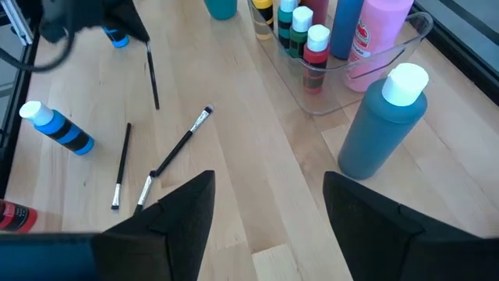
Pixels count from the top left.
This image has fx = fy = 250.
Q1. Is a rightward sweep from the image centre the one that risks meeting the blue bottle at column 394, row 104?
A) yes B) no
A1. A

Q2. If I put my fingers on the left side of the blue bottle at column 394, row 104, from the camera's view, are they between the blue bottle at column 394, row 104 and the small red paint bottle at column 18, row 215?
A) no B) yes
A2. B

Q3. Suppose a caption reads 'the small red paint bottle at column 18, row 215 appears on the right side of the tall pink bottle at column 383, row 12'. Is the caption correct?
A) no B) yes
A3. A

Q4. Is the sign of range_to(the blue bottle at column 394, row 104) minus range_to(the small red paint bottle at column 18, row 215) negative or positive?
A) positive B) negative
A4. B

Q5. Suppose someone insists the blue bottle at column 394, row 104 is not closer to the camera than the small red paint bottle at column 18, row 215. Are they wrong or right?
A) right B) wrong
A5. B

